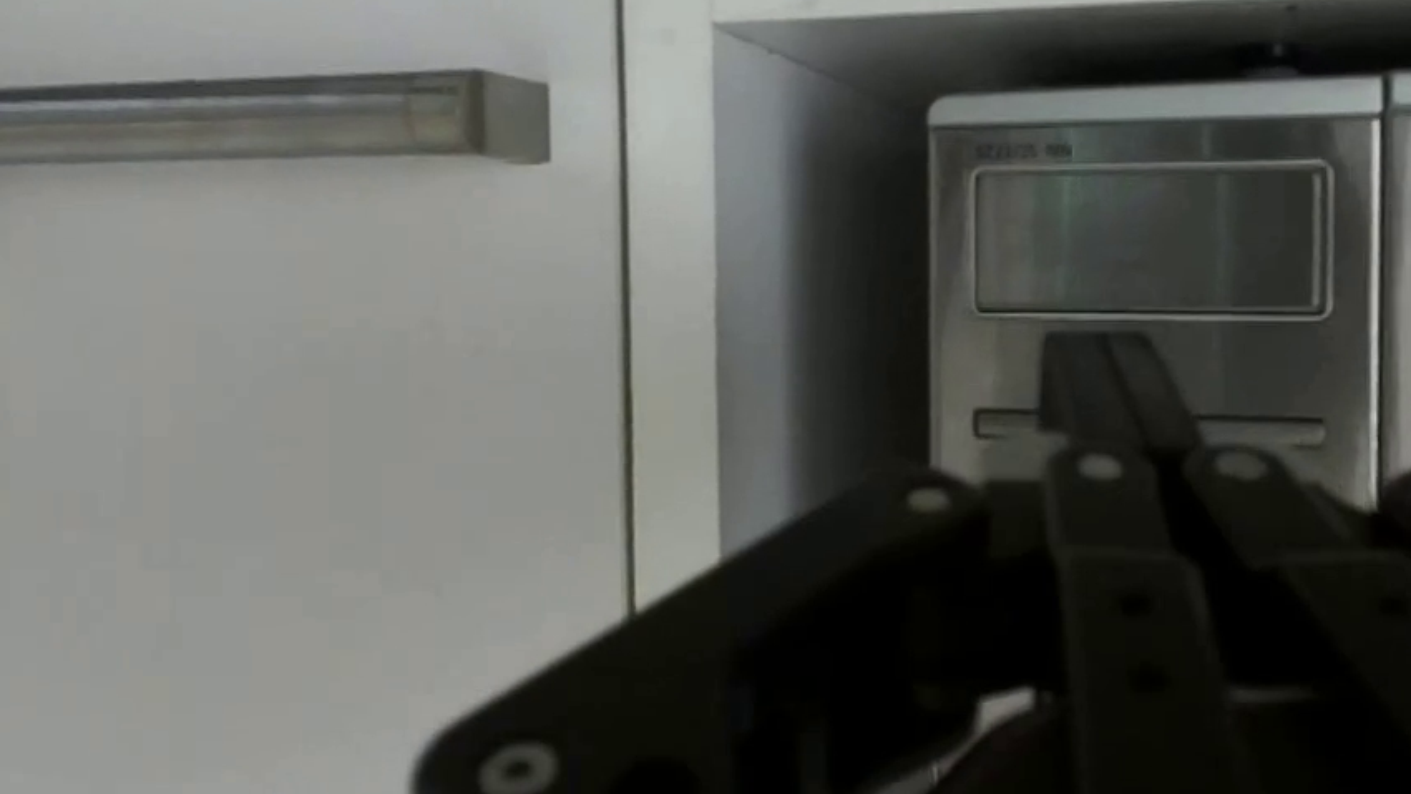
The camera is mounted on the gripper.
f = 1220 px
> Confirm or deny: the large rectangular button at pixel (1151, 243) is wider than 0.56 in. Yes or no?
yes
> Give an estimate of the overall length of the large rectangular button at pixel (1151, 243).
2.7 in
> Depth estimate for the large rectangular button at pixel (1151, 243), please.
9.5 in
